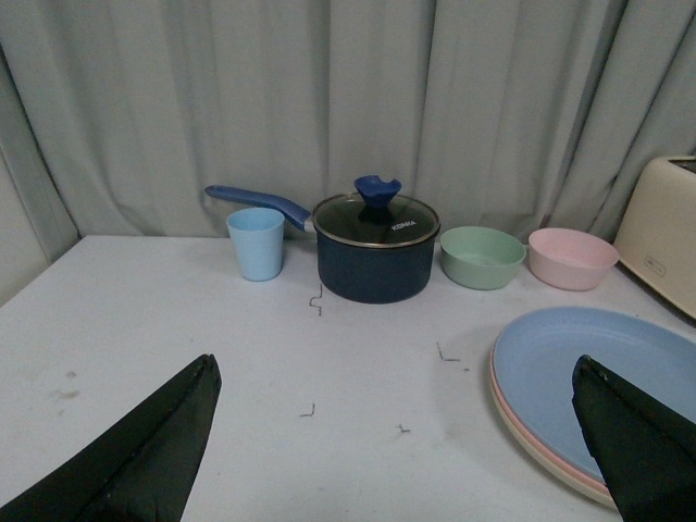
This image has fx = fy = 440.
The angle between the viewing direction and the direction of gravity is 60 degrees.
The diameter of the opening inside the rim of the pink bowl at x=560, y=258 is 4 inches.
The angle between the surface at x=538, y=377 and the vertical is 87 degrees.
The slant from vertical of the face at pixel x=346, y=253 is 9 degrees.
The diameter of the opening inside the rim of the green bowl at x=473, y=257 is 4 inches.
